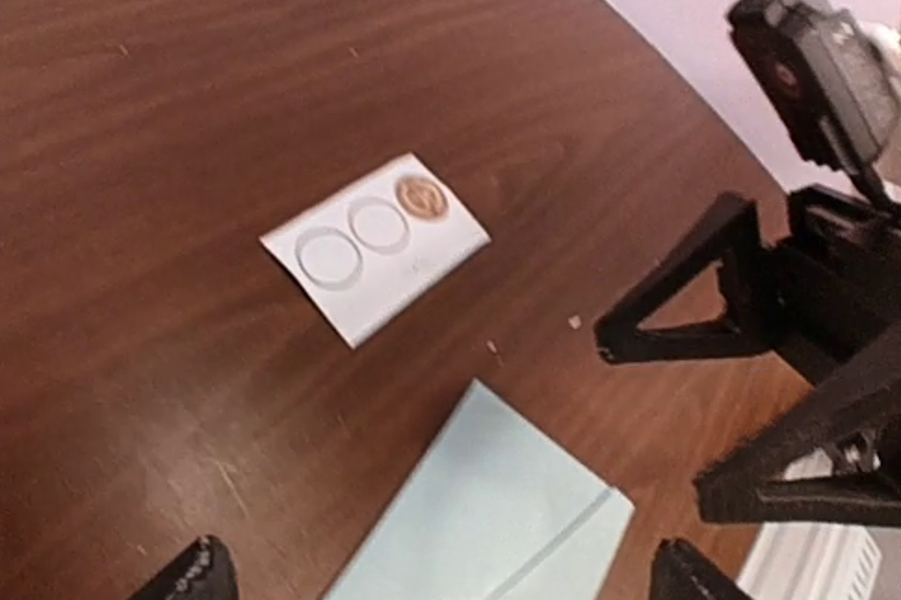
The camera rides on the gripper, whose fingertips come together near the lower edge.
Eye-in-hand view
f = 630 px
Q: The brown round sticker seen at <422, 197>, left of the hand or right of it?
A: left
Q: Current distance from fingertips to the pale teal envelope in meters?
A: 0.189 m
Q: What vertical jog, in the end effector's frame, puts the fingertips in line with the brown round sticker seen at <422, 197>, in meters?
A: 0.029 m down
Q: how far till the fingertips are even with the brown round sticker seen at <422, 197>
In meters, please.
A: 0.269 m
